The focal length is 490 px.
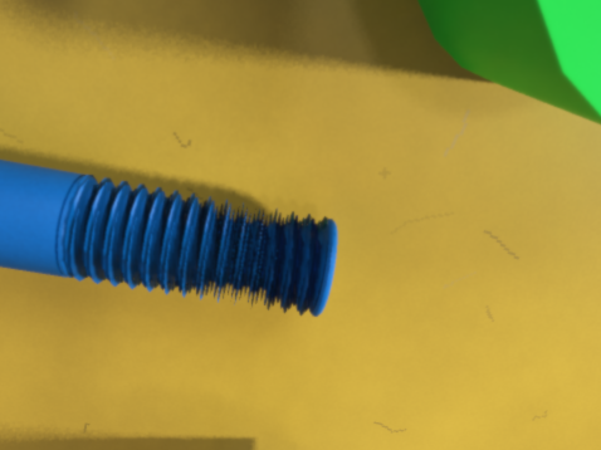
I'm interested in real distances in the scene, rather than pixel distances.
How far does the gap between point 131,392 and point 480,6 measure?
0.386 feet

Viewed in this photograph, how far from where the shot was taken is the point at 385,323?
0.396 feet

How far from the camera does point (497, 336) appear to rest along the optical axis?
0.123 m

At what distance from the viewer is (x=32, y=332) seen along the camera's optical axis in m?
0.120

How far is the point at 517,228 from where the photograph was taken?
4.37 inches

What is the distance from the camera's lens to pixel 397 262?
11.4 centimetres

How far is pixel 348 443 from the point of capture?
0.137 metres

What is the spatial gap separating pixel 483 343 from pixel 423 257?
0.100 ft

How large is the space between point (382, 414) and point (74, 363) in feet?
0.268

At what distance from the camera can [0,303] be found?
0.116 metres

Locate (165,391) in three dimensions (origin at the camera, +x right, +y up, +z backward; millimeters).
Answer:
(-35, -44, -128)

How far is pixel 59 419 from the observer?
0.131 m

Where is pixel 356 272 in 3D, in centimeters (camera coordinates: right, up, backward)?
(1.3, -1.1, -11.5)
